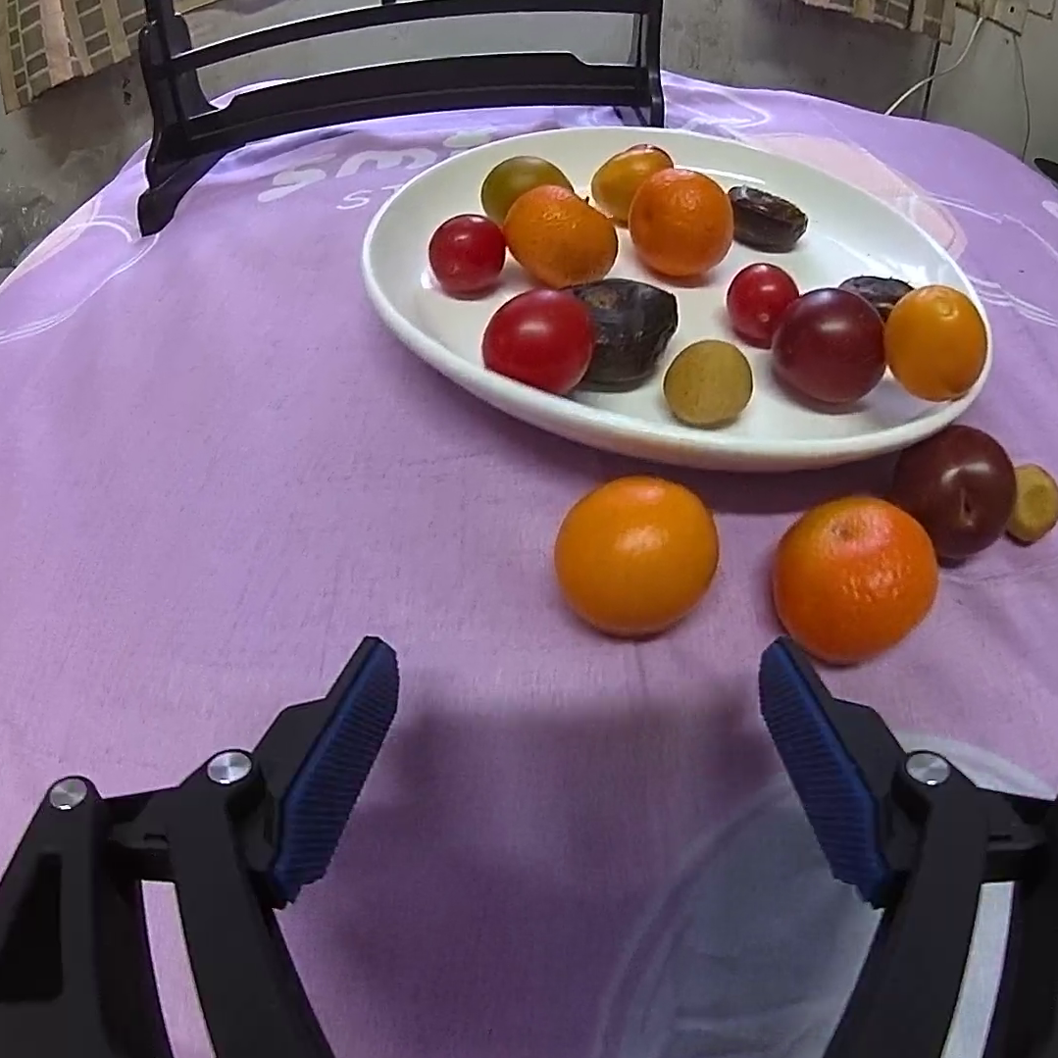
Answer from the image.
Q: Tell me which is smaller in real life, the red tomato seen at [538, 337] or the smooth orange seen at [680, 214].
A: red tomato
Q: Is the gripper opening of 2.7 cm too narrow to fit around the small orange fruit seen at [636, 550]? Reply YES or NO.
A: YES
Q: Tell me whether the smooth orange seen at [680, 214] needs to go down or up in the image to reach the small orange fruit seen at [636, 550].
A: down
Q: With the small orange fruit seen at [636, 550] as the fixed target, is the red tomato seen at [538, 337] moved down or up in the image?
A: down
